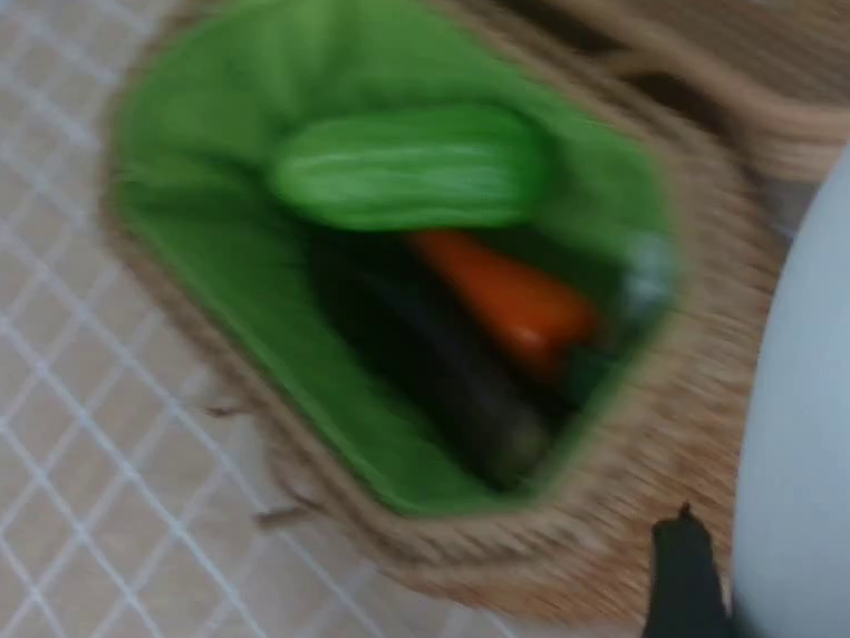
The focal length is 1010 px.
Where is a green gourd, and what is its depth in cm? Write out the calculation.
Position in the image: (425, 167)
Edge pixels: (408, 109), (413, 229)
Span in the image = sqrt((413 - 408)**2 + (229 - 109)**2) = 120 px
Real span ~ 4.8 cm
Depth = focal length * real span / span in the image = 1010 * 4.8 / 120 = 40.4 cm
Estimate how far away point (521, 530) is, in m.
0.284
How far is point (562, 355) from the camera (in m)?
0.397
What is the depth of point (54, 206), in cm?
63.0
